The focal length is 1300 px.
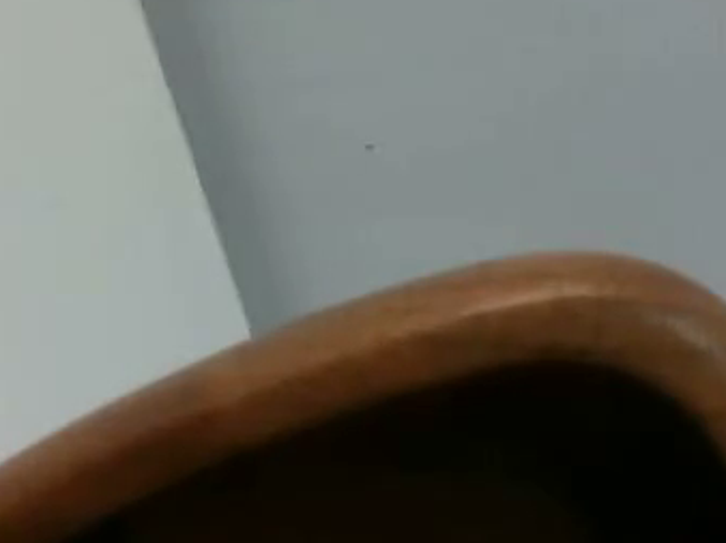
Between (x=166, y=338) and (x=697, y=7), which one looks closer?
(x=697, y=7)

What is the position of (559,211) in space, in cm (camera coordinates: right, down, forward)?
(8.7, -2.7, 58.5)

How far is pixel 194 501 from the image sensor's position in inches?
4.59

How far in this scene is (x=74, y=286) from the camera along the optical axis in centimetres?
53.1

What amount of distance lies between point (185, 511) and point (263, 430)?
0.064 ft

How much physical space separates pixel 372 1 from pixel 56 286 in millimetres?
188

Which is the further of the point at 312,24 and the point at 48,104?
the point at 312,24

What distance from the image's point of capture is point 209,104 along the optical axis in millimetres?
639

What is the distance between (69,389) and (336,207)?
0.570ft

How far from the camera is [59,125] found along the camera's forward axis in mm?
537

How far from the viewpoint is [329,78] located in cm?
60.6

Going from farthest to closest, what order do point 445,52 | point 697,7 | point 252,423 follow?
point 445,52 → point 697,7 → point 252,423

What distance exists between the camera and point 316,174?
0.630 meters

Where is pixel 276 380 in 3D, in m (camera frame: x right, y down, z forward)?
(-0.007, 0.009, 0.102)

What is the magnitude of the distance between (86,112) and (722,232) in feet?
0.894

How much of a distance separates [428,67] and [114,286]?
0.552 feet

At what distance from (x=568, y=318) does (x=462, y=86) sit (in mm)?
486

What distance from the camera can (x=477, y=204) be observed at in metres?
0.600

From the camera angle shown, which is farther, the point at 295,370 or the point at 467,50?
the point at 467,50

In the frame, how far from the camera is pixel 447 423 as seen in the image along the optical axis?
0.115m

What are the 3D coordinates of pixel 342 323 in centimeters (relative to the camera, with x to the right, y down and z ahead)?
(-0.2, 0.4, 10.5)

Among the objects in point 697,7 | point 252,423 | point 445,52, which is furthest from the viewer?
point 445,52

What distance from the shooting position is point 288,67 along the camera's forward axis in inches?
24.12
